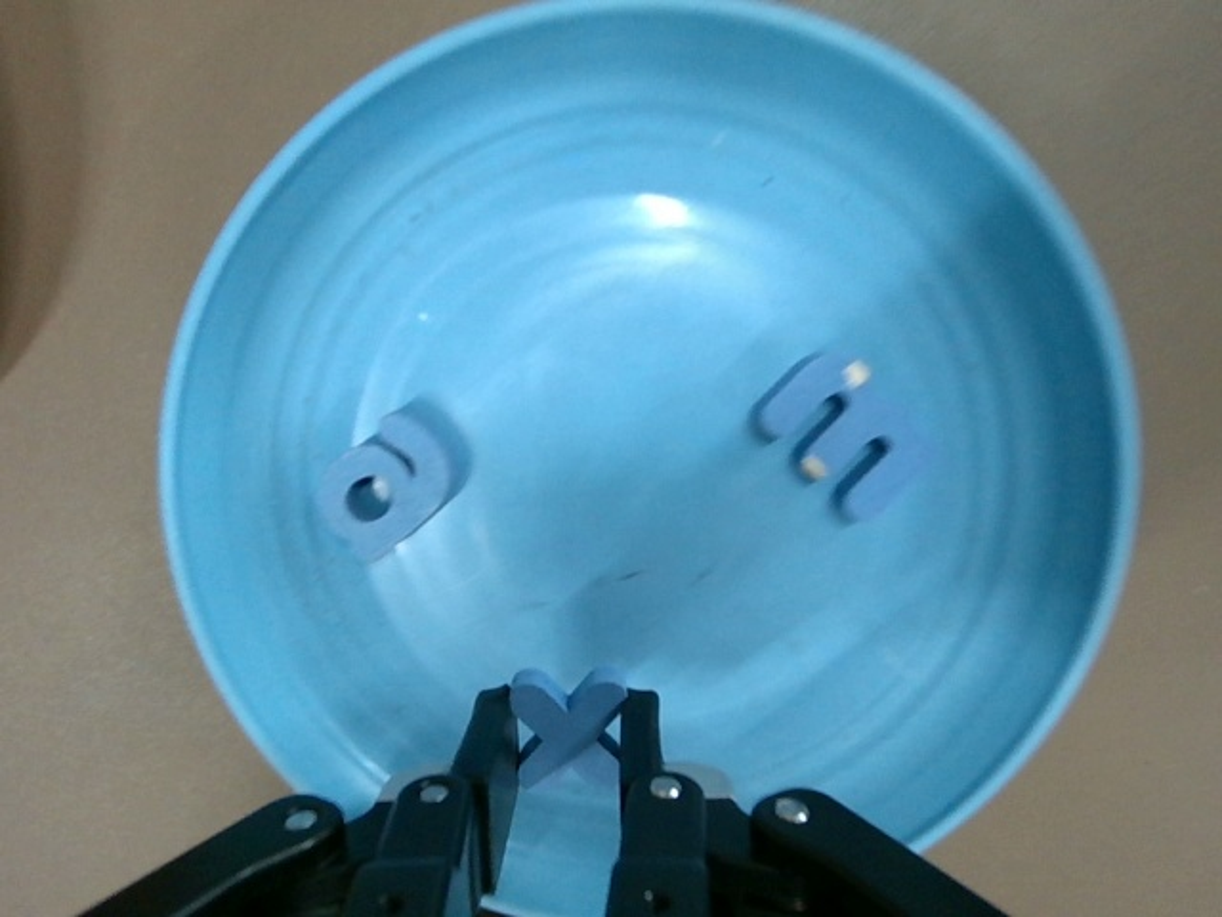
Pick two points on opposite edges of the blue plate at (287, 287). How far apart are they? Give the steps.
Physical size ≈ 19.4 cm
Opposite edges: (169, 381), (1137, 446)
Apparent size = √((1137 − 169)² + (446 − 381)²) = 970 px
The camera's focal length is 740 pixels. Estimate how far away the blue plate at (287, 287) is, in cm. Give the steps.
Depth = focal length × physical size ÷ apparent size = 740 × 19.4 ÷ 970 = 14.8 cm
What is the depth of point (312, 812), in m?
0.109
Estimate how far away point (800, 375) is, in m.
0.161
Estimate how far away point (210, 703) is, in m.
0.192
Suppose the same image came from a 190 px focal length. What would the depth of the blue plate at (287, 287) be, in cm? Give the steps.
Depth = focal length × physical size ÷ apparent size = 190 × 19.4 ÷ 970 = 3.8 cm
